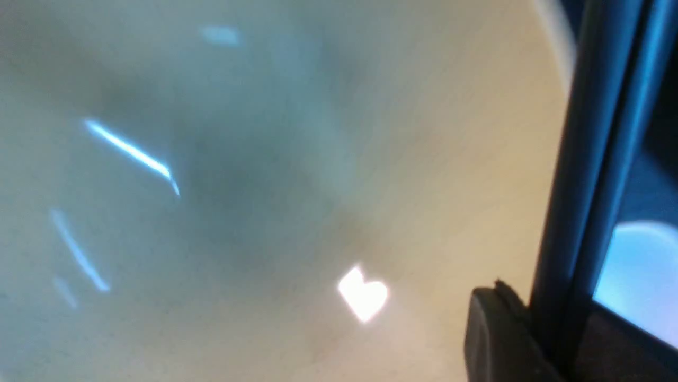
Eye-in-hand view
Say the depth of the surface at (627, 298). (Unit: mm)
I'd say 268 mm.

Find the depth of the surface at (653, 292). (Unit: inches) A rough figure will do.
I'd estimate 10 in.

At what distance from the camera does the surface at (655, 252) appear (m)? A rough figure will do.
Its depth is about 0.25 m.

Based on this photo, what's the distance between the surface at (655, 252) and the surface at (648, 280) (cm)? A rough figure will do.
About 2 cm apart.

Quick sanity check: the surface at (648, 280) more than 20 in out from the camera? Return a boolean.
False

